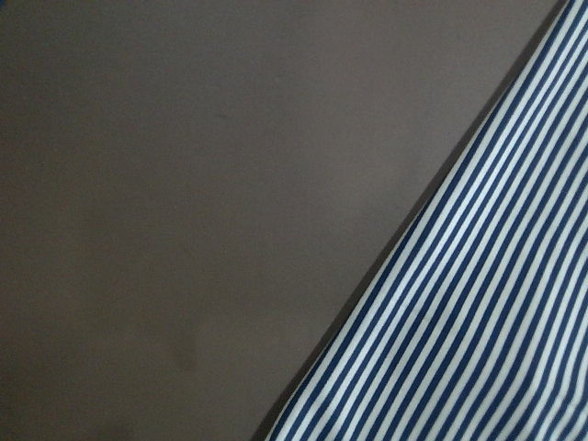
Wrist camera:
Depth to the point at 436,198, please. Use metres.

The camera sees the point at 436,198 at a depth of 0.207 m.

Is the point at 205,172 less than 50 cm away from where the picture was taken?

yes

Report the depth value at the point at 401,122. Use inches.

From the viewpoint of this photo, the point at 401,122 is 8.4 in away.

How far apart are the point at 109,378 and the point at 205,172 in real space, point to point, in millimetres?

distance from the point at 109,378 to the point at 205,172 is roughly 107 mm

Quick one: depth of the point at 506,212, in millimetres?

The camera is separated from the point at 506,212 by 207 mm.

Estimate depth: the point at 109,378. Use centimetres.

The point at 109,378 lies at roughly 20.0 cm from the camera.

